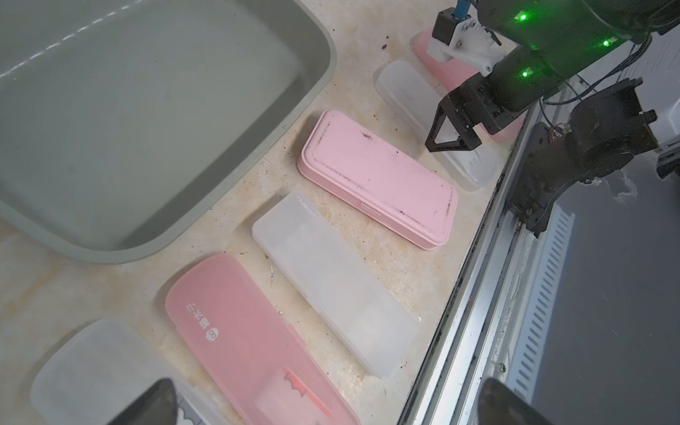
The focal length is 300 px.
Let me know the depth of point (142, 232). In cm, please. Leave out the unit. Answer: 27.2
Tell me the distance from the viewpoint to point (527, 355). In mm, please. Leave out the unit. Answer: 396
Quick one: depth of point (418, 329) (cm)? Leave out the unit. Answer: 32.7
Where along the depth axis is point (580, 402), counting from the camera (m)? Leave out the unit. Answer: 0.404
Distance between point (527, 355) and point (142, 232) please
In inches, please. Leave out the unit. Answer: 18.0
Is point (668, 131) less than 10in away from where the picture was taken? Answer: no
